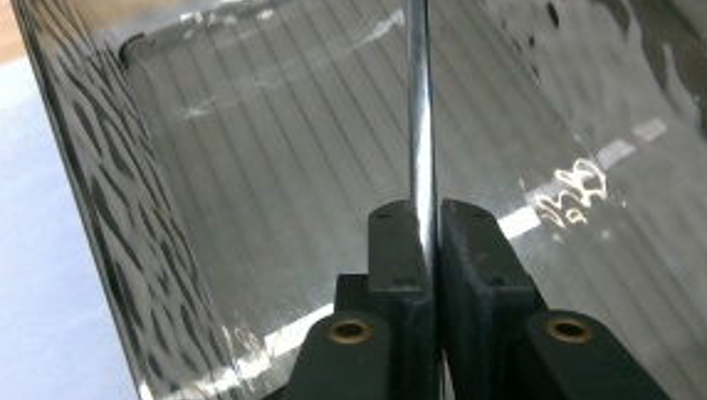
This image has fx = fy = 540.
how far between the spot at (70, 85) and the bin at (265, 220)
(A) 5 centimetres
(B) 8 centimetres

B

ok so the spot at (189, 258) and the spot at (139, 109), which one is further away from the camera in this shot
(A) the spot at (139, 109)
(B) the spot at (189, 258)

A

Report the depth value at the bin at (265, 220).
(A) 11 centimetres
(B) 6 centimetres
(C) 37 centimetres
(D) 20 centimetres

D

